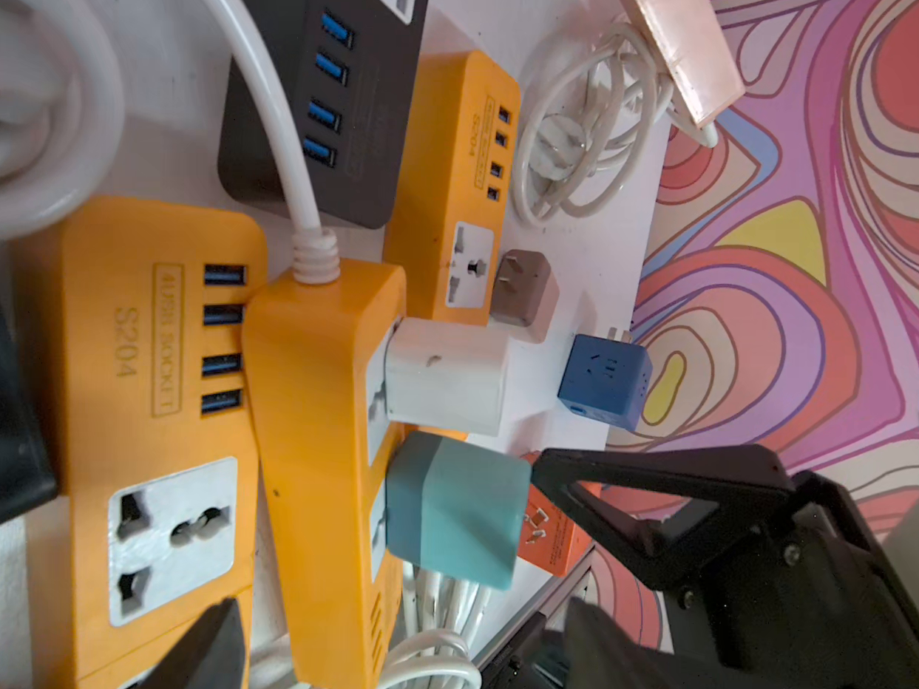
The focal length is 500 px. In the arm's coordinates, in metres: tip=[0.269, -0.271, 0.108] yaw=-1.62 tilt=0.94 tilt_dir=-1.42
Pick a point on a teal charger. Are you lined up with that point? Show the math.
Teal charger: at (458, 487)
Spot straight below the gripper: (201, 505)
Error right in the image ~ 0.075 m
Error up in the image ~ -0.019 m, after correcting for the viewing angle (in raw pixels, the point is above the landing spot)
Image right, in the arm's axes = (cos(yaw), sin(yaw)) = (cos(-1.62), sin(-1.62)) = (-0.049, -0.999)
Image up, in the arm's axes = (-sin(yaw), cos(yaw)) = (0.999, -0.049)
Move = error right * image right + error up * image up = 0.075 * (-0.049, -0.999) + (-0.019) * (0.999, -0.049) = (-0.023, -0.074) m
Target = tip + move = (0.269, -0.271) + (-0.023, -0.074) = (0.246, -0.345) m
Length of the move = sqrt((-0.023)**2 + (-0.074)**2) = 0.077 m
Lined up (within 0.02 m)? 0.077 >= 0.02, so no
